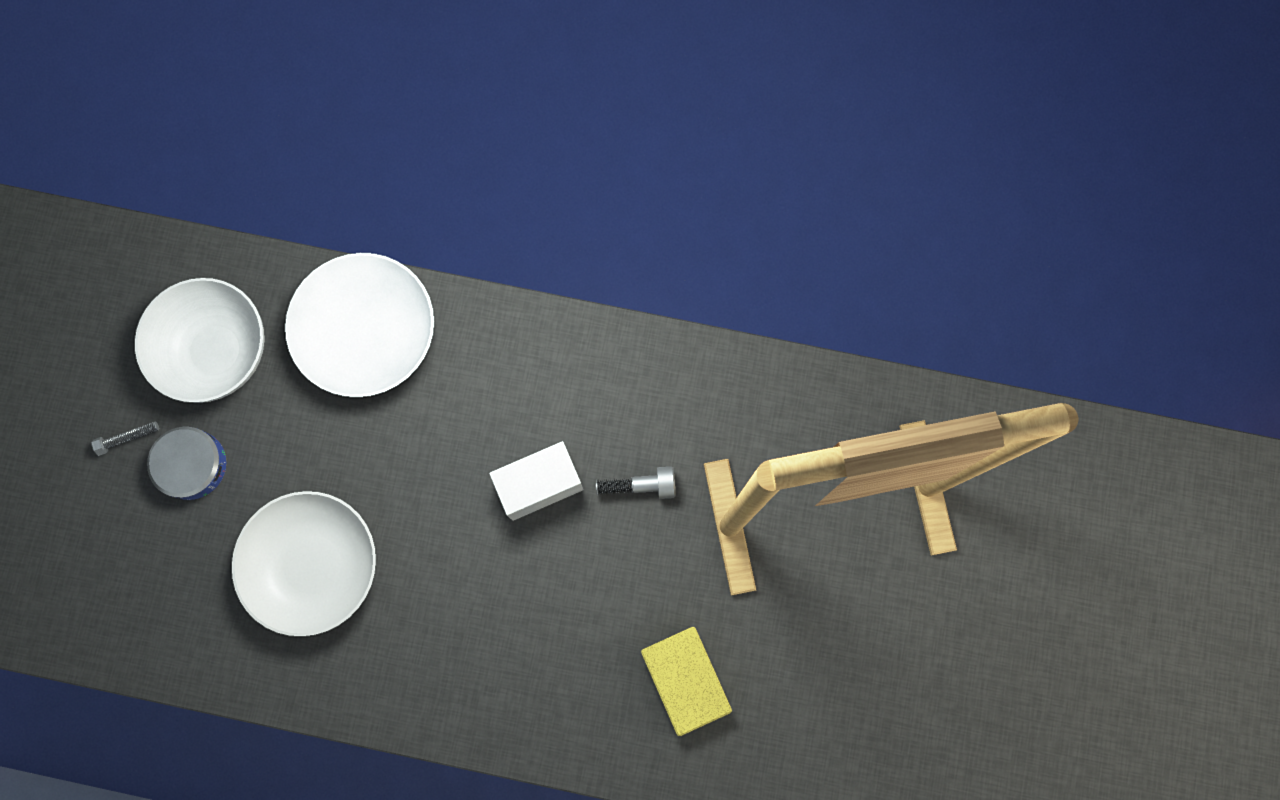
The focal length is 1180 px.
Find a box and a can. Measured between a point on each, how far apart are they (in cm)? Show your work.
Box: pixel (536, 481), depth ~ 136.3 cm
Can: pixel (186, 463), depth ~ 140.0 cm
Difference across the image ~ 41.8 cm
Depth difference = 140.0 - 136.3 = 3.7 cm
Distance = sqrt(difference across the image**2 + depth difference**2) = sqrt(41.8**2 + 3.7**2) = 42.0 cm
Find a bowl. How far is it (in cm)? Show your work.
Pixel: (199, 340)
Edges: (135, 340), (263, 340)
Size in the image = 263 - 135 = 128 px
Physical size ~ 14.8 cm
Depth = focal length * physical size / size in the image = 1180 * 14.8 / 128 = 136.4 cm
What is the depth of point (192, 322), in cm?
146.1
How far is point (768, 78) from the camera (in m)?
2.28
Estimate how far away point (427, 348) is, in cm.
141.0
